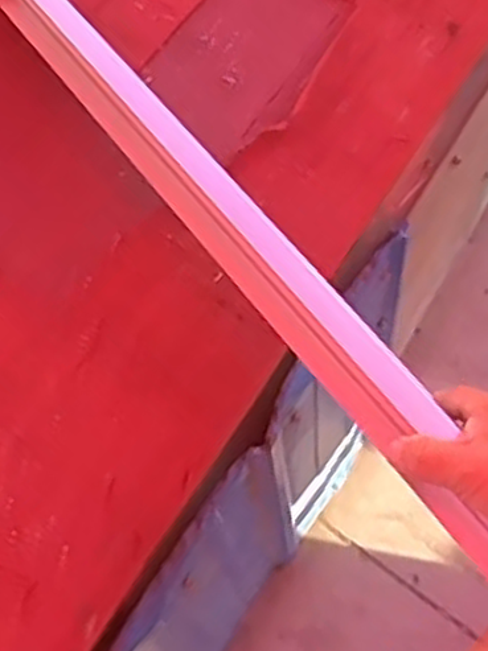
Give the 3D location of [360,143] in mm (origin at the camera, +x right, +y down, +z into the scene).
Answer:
(101, -159, 731)

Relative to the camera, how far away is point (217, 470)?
67.1 cm

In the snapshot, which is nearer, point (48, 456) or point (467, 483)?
point (467, 483)

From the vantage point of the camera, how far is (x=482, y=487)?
0.480 metres

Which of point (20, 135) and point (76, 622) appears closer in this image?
point (76, 622)

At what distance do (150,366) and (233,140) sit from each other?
0.678 feet

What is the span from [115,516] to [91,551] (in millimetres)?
26

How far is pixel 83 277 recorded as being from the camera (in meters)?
0.703

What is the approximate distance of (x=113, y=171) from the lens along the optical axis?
2.387 feet

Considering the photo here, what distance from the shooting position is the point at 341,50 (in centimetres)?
75.9

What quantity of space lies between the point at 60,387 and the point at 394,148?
33.7 cm

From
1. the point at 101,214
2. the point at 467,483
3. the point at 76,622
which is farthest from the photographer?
the point at 101,214

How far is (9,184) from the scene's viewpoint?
737 mm

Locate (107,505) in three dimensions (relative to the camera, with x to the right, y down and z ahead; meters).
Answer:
(-0.093, 0.122, 0.644)

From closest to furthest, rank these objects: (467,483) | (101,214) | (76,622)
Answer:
(467,483)
(76,622)
(101,214)

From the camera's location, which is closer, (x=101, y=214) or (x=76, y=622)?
(x=76, y=622)

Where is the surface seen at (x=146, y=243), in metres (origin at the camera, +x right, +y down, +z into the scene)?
(-0.079, -0.068, 0.706)

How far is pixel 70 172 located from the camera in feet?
2.417

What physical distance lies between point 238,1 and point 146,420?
403 mm

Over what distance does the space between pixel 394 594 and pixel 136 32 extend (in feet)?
2.926

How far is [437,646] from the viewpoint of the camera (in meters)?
1.269

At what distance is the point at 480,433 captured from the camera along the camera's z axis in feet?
1.634

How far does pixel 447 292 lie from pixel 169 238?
0.855 metres
